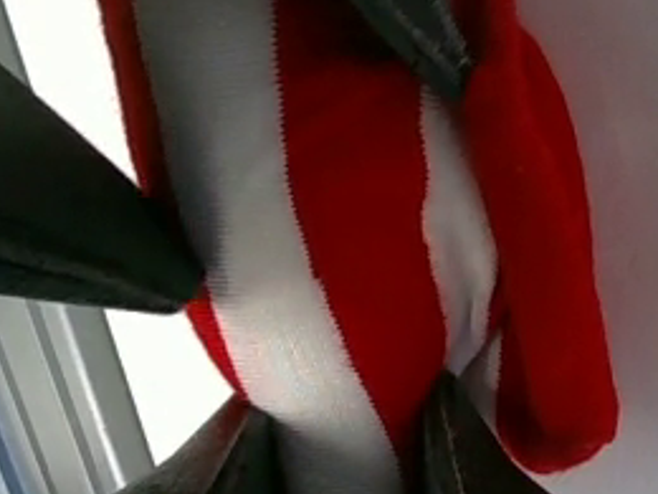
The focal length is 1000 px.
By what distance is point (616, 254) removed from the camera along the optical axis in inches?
5.03

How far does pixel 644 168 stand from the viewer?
0.120 meters

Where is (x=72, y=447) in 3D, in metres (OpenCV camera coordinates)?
(-0.069, 0.054, 0.271)

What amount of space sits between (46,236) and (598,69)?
6.7 centimetres

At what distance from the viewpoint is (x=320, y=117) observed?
0.111 m

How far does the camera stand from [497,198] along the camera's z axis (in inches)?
4.53

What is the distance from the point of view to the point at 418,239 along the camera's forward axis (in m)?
0.116

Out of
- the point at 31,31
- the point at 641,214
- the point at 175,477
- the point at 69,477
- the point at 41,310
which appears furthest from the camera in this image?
the point at 69,477

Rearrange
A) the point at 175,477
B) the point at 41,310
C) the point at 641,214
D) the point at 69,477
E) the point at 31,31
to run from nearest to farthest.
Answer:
the point at 175,477, the point at 641,214, the point at 31,31, the point at 41,310, the point at 69,477

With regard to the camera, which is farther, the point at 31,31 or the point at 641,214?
the point at 31,31

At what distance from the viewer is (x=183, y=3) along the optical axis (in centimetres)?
10.9

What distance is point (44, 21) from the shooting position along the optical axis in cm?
20.2

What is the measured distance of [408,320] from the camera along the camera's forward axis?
0.119 metres

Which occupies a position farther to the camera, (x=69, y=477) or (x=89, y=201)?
(x=69, y=477)

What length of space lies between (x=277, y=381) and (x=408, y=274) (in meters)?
0.021

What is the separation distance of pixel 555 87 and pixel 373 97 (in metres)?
0.025

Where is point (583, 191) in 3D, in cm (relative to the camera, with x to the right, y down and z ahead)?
(3.2, -0.7, 12.3)

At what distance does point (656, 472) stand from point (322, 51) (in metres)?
0.076

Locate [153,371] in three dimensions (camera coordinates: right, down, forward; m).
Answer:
(-0.039, 0.028, 0.227)

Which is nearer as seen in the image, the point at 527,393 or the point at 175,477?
the point at 175,477

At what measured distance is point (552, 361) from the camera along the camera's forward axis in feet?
0.392
